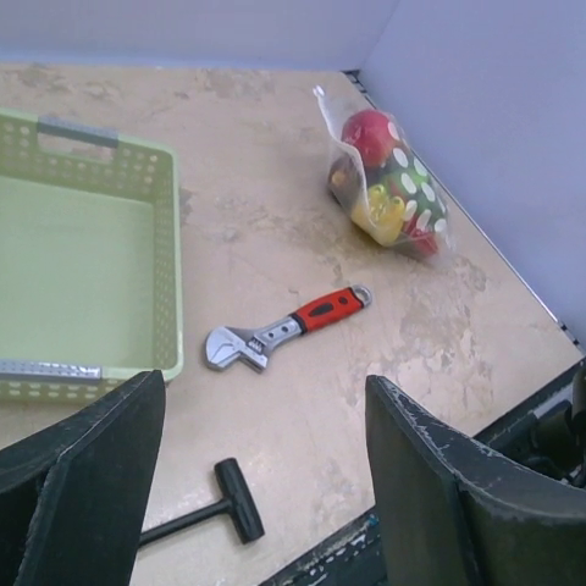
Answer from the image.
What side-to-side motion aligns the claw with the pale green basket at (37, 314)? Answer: Estimate: 23.5 cm to the left.
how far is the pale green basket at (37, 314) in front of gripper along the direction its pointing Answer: Estimated 24.1 cm.
